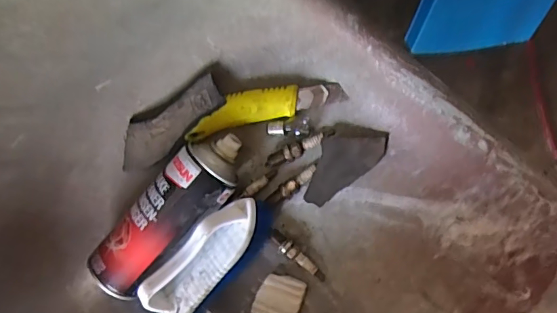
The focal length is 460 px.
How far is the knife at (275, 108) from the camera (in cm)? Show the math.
Edges: (185, 135), (346, 94)
Real size across the line of sight ≈ 16.1 cm
Apparent size = sqrt((346 - 185)^2 + (135 - 94)^2) = 166 px
Distance from the camera = focal length * real size / apparent size = 460 * 16.1 / 166 = 44.6 cm
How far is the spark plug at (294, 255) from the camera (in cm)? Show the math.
Edges: (271, 235), (325, 277)
Real size across the line of sight ≈ 6.9 cm
Apparent size = sqrt((325 - 271)^2 + (277 - 235)^2) = 68 px
Distance from the camera = focal length * real size / apparent size = 460 * 6.9 / 68 = 46.7 cm
